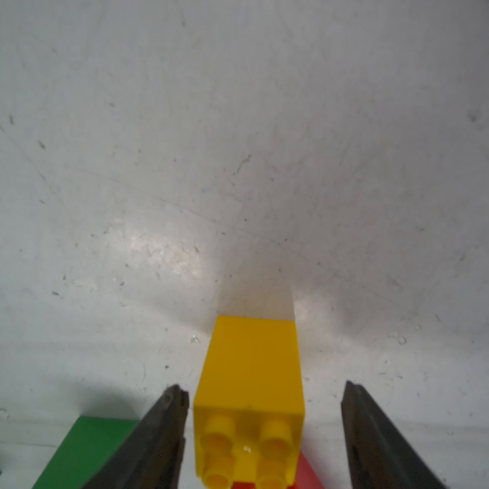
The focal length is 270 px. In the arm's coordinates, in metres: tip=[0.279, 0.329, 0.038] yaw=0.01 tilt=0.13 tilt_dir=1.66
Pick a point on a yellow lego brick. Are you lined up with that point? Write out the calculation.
Yellow lego brick: pixel (252, 381)
Where the gripper would land: (268, 401)
Gap right in the picture: about -0.005 m
Gap up in the picture: about 0.013 m
Picture right, in the arm's axes = (cos(yaw), sin(yaw)) = (cos(0.01), sin(0.01)) = (1.000, 0.010)
Picture up, in the arm's axes = (-sin(yaw), cos(yaw)) = (-0.010, 1.000)
Move = gap right * picture right + gap up * picture up = -0.005 * (1.000, 0.010) + 0.013 * (-0.010, 1.000) = (-0.005, 0.013) m
Target = tip + move = (0.279, 0.329) + (-0.005, 0.013) = (0.274, 0.342) m
Distance to move = sqrt((-0.005)^2 + 0.013^2) = 0.014 m
Lined up (within 0.02 m)? 0.014 < 0.02, so yes
